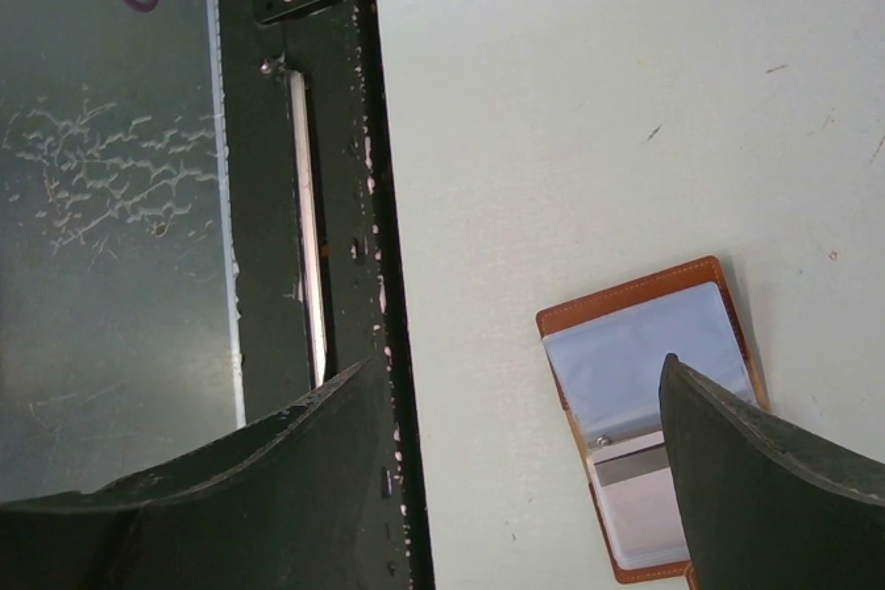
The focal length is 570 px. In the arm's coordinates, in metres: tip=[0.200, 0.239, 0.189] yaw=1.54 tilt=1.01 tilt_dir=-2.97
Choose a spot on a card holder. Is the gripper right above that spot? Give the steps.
Card holder: pixel (613, 333)
Where the gripper would land: (615, 364)
Offset right in the image: about 0.000 m
Offset up in the image: about 0.015 m
Image right, in the arm's axes = (cos(yaw), sin(yaw)) = (cos(1.54), sin(1.54)) = (0.031, 1.000)
Image up, in the arm's axes = (-sin(yaw), cos(yaw)) = (-1.000, 0.031)
Move = offset right * image right + offset up * image up = 0.000 * (0.031, 1.000) + 0.015 * (-1.000, 0.031) = (-0.015, 0.000) m
Target = tip + move = (0.200, 0.239) + (-0.015, 0.000) = (0.185, 0.239) m
Distance to move = sqrt((-0.015)^2 + 0.000^2) = 0.015 m
Lined up (within 0.02 m)? 0.015 < 0.02, so yes
